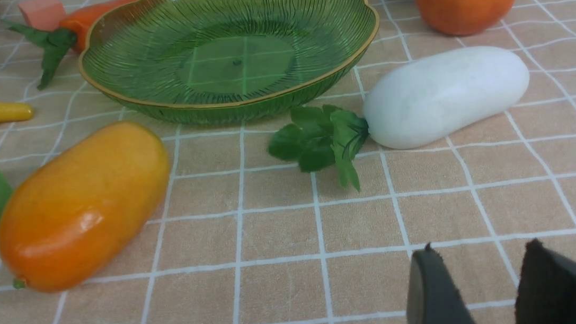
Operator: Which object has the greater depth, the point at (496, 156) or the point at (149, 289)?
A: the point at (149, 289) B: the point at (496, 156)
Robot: B
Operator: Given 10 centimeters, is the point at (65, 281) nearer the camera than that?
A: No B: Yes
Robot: A
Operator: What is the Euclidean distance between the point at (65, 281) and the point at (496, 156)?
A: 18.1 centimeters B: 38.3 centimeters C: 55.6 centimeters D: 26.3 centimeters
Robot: D
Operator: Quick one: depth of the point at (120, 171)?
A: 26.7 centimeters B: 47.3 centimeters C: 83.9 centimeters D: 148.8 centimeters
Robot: A
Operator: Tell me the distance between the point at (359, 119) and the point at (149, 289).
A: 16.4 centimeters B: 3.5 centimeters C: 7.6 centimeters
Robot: A
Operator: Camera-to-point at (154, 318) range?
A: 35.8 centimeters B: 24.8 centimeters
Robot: B
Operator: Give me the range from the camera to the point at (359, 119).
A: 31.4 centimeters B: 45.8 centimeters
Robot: A
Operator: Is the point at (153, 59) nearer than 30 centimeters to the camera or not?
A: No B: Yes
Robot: A
